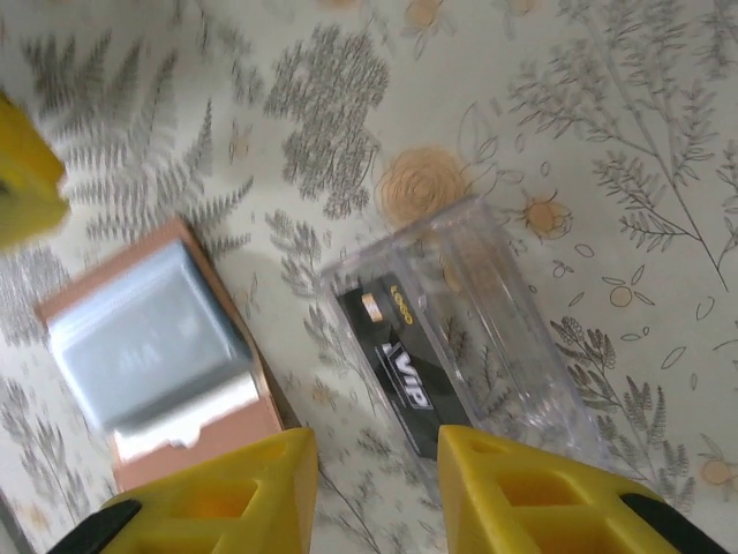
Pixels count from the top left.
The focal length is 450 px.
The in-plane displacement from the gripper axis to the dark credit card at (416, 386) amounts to 18 mm to the right and 48 mm down.
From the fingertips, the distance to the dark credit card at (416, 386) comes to 95 mm.
